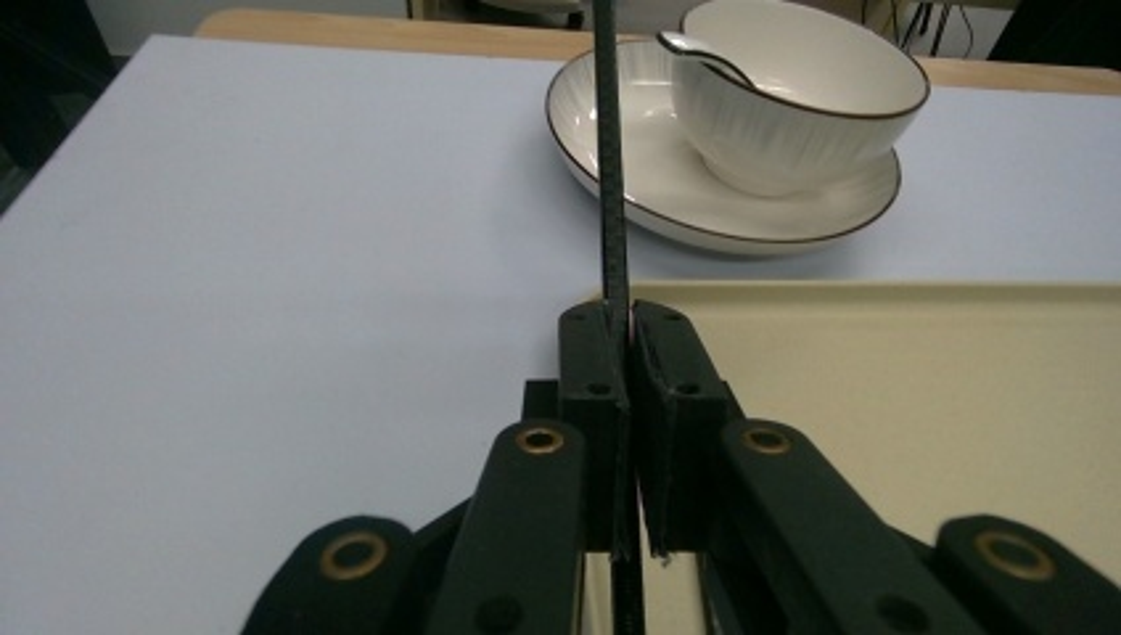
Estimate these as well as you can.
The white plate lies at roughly 28.7 centimeters from the camera.
